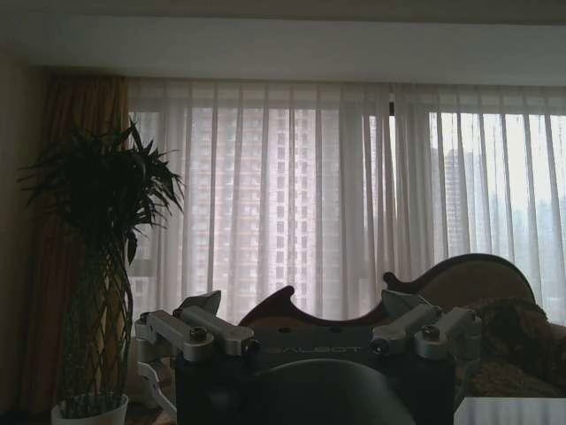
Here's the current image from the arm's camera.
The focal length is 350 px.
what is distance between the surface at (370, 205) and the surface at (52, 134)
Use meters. Somewhere around 2.256 meters.
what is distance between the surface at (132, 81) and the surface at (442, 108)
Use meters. Somewhere around 2.330 meters.
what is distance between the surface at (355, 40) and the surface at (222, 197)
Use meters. Somewhere around 1.323 meters.
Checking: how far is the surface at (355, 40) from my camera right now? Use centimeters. Approximately 193.9 centimeters.
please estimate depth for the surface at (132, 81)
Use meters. 2.515 meters, roughly.
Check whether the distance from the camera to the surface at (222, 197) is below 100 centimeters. No.
